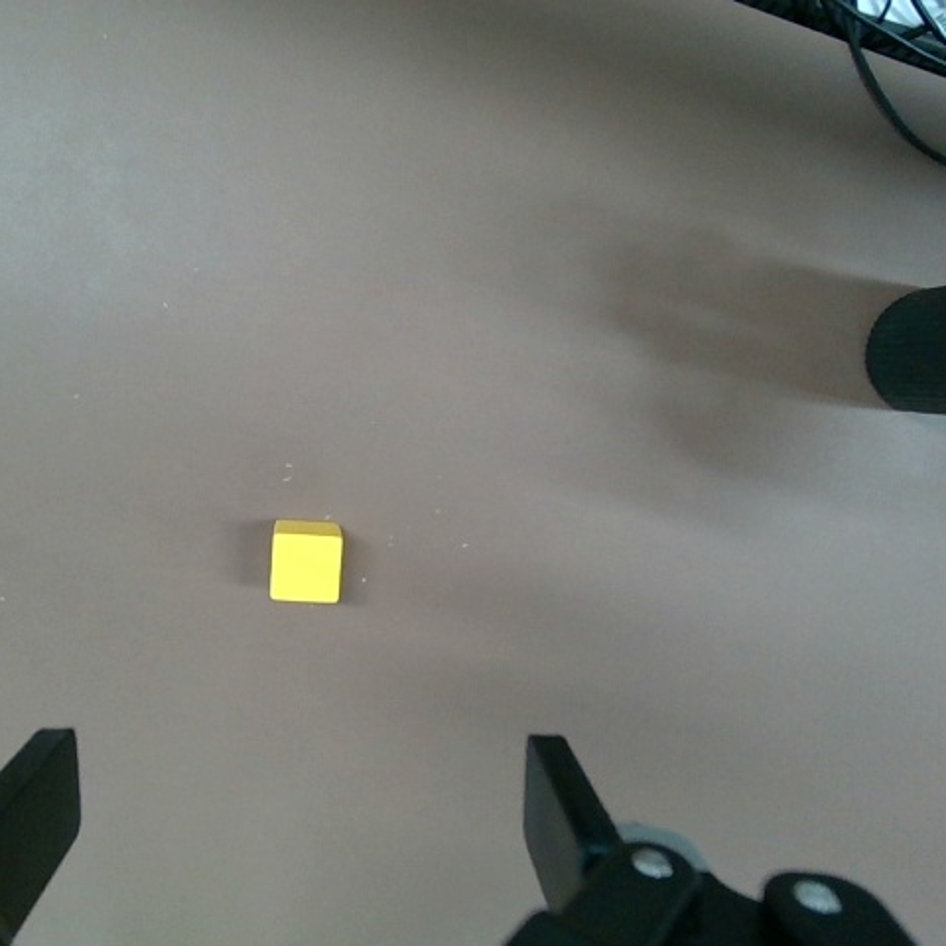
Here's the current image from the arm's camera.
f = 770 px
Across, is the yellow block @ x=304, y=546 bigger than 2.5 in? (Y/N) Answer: N
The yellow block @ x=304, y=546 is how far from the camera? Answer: 21.3 in
